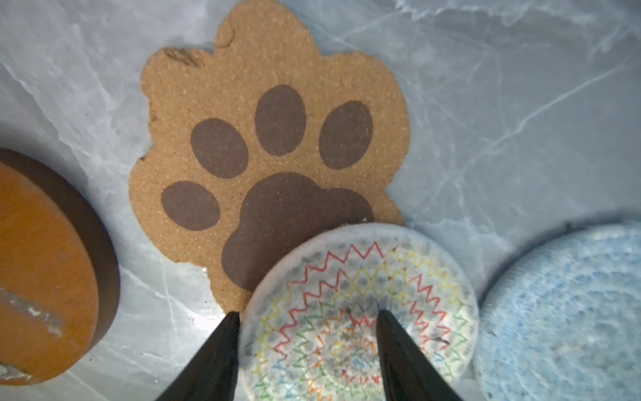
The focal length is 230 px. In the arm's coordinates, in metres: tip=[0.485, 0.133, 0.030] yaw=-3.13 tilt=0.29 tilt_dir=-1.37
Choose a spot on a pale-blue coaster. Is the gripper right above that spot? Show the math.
Pale-blue coaster: pixel (559, 348)
Going straight down, the gripper lands at: (310, 322)
Gap right in the image ≈ 0.115 m
Gap up in the image ≈ -0.018 m
Image right, in the arm's axes = (cos(yaw), sin(yaw)) = (cos(-3.13), sin(-3.13)) = (-1.000, -0.012)
Image up, in the arm's axes = (-sin(yaw), cos(yaw)) = (0.012, -1.000)
Move = gap right · image right + gap up · image up = 0.115 · (-1.000, -0.012) + (-0.018) · (0.012, -1.000) = (-0.115, 0.017) m
Goal = tip + move = (0.485, 0.133) + (-0.115, 0.017) = (0.370, 0.150) m
Distance to move = √((-0.115)² + 0.017²) = 0.116 m
Lined up (within 0.02 m)? 0.116 ≥ 0.02, so no
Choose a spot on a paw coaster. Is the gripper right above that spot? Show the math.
Paw coaster: pixel (279, 127)
Going straight down, the gripper lands at: (310, 322)
Gap right in the image ≈ -0.013 m
Gap up in the image ≈ 0.074 m
Image right, in the arm's axes = (cos(yaw), sin(yaw)) = (cos(-3.13), sin(-3.13)) = (-1.000, -0.012)
Image up, in the arm's axes = (-sin(yaw), cos(yaw)) = (0.012, -1.000)
Move = gap right · image right + gap up · image up = -0.013 · (-1.000, -0.012) + 0.074 · (0.012, -1.000) = (0.014, -0.074) m
Goal = tip + move = (0.485, 0.133) + (0.014, -0.074) = (0.499, 0.059) m
Distance to move = √(0.014² + (-0.074)²) = 0.075 m
Lined up (within 0.02 m)? 0.075 ≥ 0.02, so no
